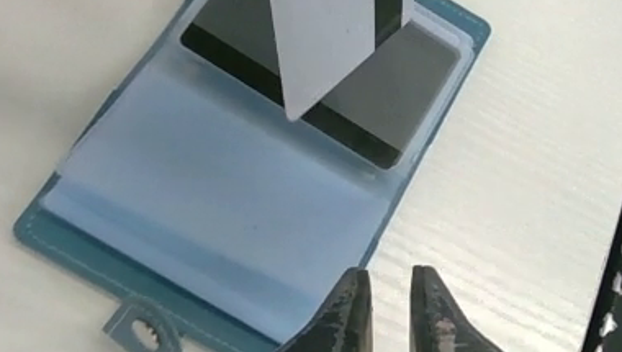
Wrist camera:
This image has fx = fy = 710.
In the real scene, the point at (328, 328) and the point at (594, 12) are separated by 23.8 cm, point to point.
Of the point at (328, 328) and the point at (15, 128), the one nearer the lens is the point at (328, 328).
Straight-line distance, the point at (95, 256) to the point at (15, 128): 5.3 cm.
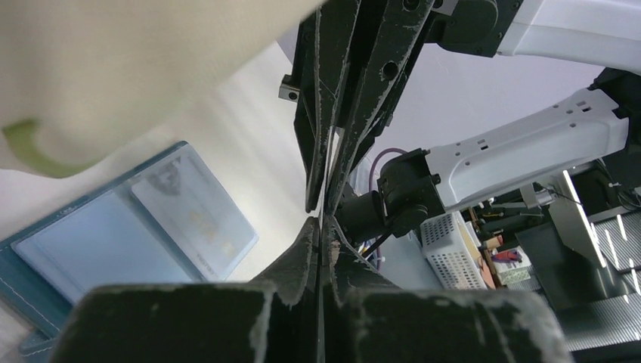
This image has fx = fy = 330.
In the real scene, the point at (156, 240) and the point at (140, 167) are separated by 5.6 cm, point to point.
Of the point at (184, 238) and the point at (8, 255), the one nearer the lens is the point at (8, 255).
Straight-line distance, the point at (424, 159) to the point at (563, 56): 17.4 cm.
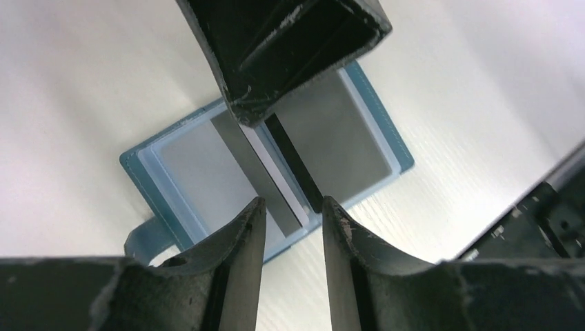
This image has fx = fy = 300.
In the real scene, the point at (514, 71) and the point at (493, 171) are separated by 7.6 cm, point to point.
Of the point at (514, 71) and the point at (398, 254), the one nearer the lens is the point at (398, 254).
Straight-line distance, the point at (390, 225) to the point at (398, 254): 13.3 cm.
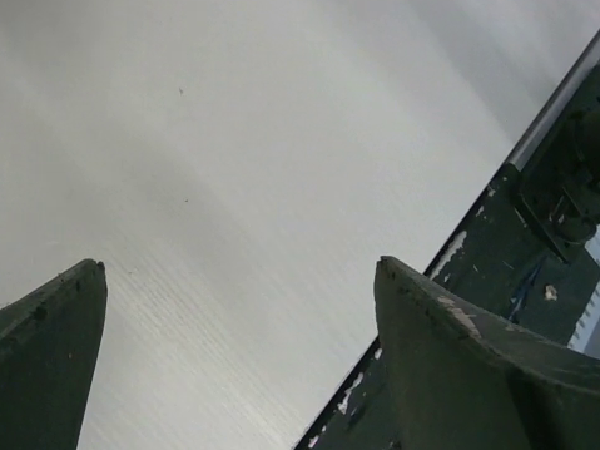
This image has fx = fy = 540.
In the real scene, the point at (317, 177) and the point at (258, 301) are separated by 8.1 cm, point to point.
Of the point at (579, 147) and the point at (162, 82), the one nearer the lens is the point at (162, 82).
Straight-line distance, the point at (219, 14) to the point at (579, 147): 28.5 cm.
